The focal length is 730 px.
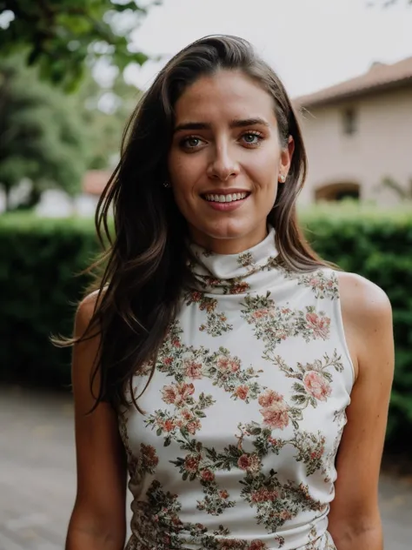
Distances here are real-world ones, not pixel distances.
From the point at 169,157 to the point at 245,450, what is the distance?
30.8 inches

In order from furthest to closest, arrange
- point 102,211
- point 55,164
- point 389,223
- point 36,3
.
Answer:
point 55,164 > point 389,223 > point 36,3 > point 102,211

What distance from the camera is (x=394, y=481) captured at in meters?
5.72

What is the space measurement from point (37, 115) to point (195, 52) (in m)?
32.4

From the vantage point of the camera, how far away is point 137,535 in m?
1.92

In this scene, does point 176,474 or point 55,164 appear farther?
point 55,164

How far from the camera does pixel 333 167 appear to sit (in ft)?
46.8

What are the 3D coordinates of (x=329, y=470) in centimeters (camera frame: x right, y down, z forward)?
(31, 49, 184)

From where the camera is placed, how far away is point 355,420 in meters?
1.89

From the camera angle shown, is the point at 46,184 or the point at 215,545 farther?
the point at 46,184

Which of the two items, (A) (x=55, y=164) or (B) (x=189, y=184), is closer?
(B) (x=189, y=184)

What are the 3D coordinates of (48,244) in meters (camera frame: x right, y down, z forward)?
(-1.96, -0.38, 9.00)

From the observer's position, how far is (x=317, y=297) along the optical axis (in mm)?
1955

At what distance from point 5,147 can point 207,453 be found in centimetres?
3347

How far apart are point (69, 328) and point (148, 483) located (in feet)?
23.0

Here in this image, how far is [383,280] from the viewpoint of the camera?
19.0ft

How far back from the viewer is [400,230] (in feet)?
18.8

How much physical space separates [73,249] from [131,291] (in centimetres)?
685

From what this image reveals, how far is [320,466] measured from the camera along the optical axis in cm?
180

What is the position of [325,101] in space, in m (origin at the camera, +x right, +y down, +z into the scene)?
(1.78, -2.58, 10.80)

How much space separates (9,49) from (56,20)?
0.40 meters

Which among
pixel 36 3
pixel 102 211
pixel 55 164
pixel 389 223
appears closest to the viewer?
pixel 102 211

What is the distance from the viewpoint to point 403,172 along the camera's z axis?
1164 centimetres
